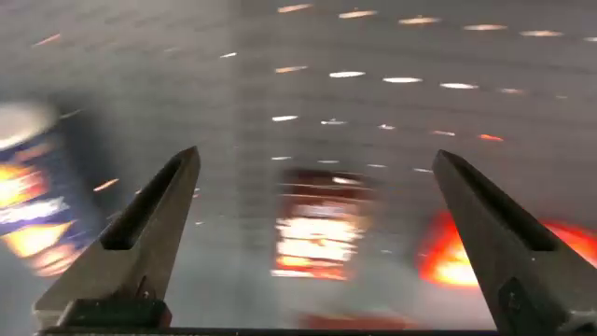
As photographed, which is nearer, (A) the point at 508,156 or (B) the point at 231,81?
(B) the point at 231,81

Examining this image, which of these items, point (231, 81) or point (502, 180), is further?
point (502, 180)

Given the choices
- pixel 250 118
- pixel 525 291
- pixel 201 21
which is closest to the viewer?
pixel 525 291

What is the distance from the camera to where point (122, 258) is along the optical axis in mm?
72

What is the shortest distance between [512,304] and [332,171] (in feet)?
0.912

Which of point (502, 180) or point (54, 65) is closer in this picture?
point (54, 65)

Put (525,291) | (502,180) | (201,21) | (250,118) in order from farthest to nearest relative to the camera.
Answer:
(502,180), (250,118), (201,21), (525,291)

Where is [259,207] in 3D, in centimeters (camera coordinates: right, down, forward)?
(-4.7, 5.1, 38.3)

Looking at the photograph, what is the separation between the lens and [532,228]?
0.080 m

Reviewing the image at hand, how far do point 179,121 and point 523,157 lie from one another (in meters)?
0.391

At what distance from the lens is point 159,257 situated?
87 mm

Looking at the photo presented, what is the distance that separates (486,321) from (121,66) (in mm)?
526

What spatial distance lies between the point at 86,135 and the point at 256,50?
208 millimetres

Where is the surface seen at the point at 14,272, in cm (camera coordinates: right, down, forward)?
(-35.0, 13.0, 37.2)

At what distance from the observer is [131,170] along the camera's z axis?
0.352m

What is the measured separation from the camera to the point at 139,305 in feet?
0.203

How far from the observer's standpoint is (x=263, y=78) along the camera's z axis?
11.11 inches

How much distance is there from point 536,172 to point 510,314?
0.378 m

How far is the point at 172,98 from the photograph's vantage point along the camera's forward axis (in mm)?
294

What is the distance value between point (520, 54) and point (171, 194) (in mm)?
329

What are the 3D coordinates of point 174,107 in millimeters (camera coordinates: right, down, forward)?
(-122, -59, 301)

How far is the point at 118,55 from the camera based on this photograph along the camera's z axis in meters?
0.268

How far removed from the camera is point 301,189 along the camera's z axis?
1.080ft
